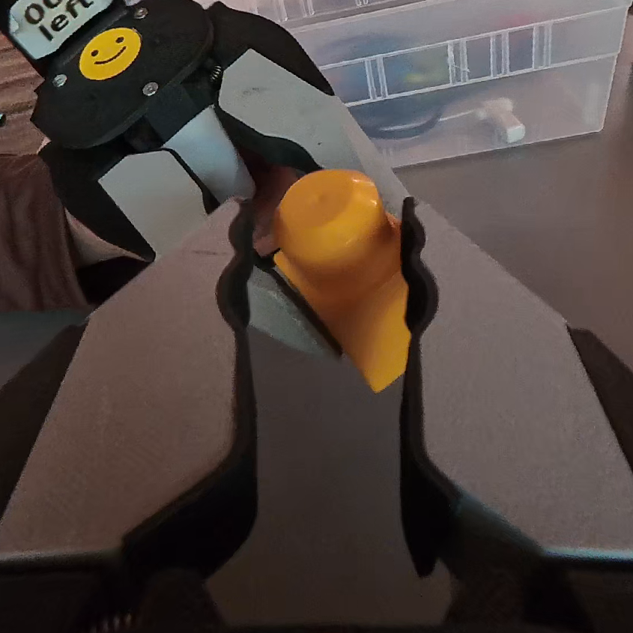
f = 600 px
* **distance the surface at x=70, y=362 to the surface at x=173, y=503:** 0.030m
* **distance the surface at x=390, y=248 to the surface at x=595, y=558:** 0.085m
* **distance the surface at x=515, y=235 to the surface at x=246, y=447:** 0.263m
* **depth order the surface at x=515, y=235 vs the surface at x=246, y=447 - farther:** the surface at x=515, y=235
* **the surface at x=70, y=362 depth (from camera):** 0.088m
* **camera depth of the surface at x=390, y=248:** 0.139m
